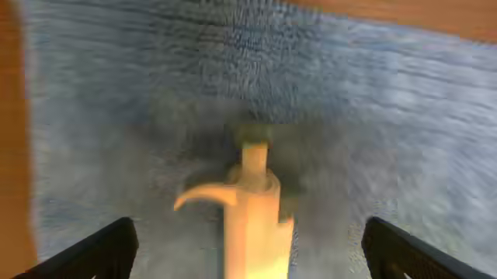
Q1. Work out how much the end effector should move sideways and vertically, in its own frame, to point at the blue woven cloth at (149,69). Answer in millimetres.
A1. left: 45 millimetres, up: 53 millimetres

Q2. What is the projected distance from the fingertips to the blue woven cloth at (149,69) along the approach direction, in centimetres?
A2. 4 centimetres

